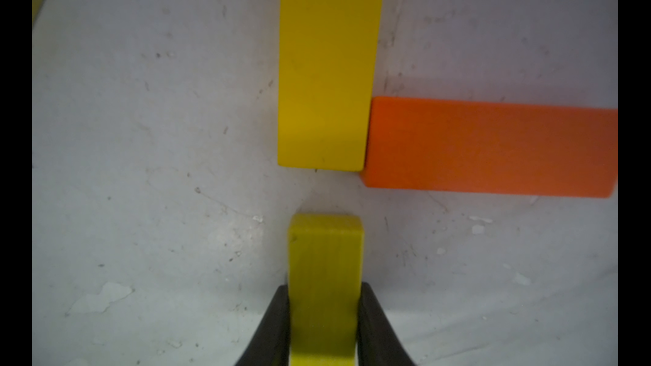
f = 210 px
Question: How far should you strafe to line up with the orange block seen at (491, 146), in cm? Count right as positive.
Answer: 5.7

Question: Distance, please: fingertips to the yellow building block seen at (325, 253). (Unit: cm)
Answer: 3.1

